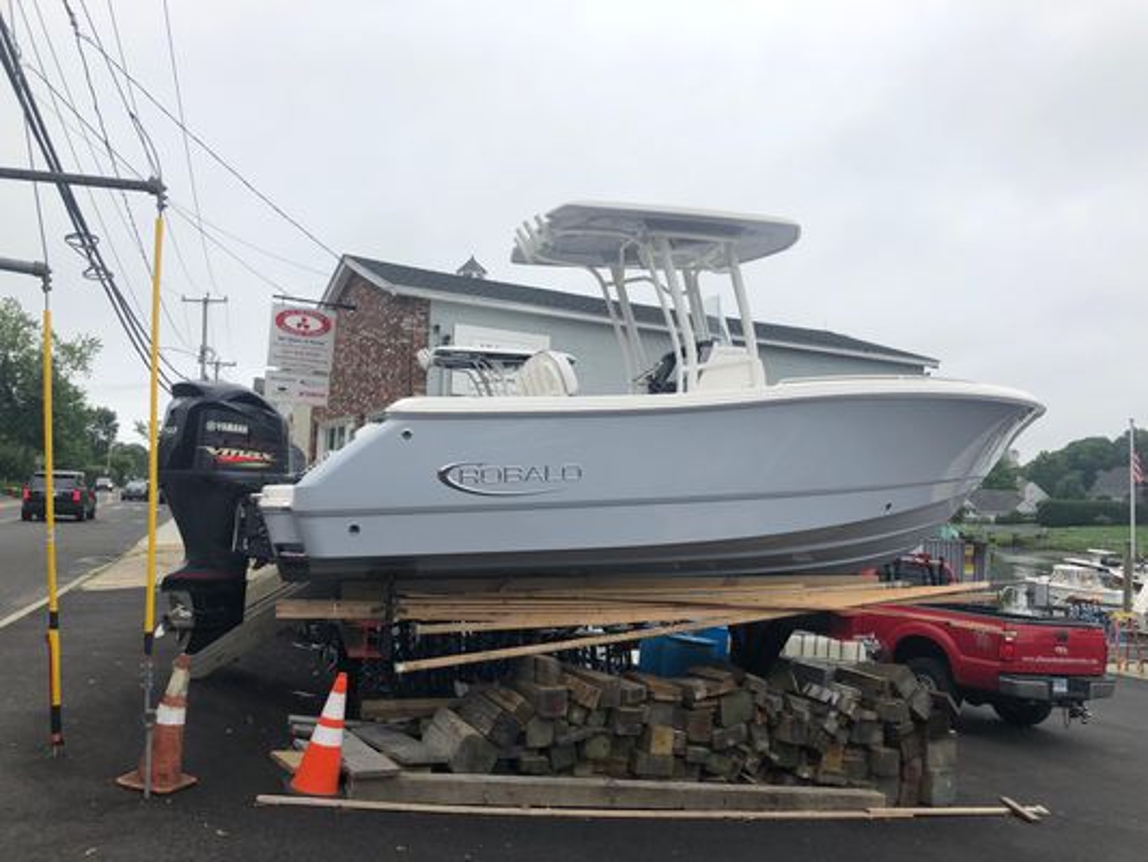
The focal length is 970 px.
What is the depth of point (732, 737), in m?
5.602
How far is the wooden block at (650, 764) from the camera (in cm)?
545.3
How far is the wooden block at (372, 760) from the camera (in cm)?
505.9
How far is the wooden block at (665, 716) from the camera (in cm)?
552.3
